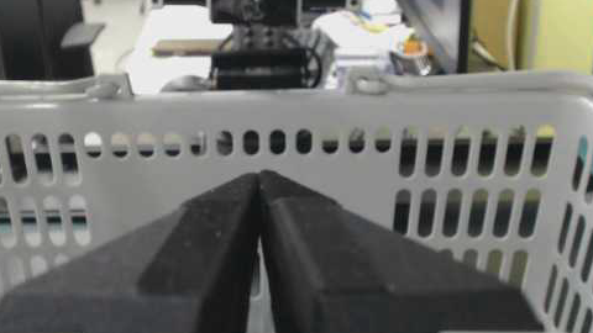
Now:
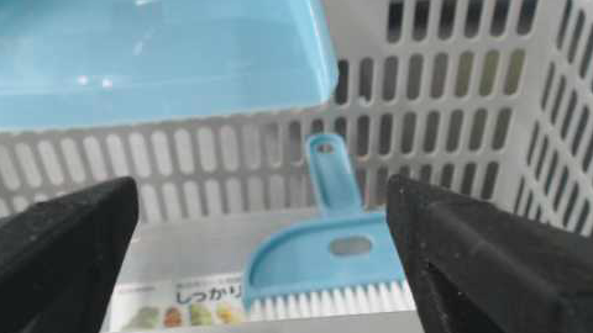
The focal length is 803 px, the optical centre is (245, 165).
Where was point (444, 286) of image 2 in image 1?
on the gripper
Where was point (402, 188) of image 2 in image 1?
moved
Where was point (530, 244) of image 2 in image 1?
on the gripper
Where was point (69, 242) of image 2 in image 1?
on the gripper
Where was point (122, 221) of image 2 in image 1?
moved
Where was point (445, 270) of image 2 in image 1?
on the gripper
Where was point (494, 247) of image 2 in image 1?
on the gripper
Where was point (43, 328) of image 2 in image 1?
on the gripper
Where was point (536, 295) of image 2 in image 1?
on the gripper
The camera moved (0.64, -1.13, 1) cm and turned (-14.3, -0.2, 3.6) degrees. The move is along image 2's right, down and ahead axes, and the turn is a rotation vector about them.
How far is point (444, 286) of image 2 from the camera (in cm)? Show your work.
Match in image 1: it moves with the camera, so can't triangulate
Depth ≈ 13.3 cm
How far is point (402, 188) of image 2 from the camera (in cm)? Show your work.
Match in image 1: it moved, so can't triangulate
Depth ≈ 15.1 cm
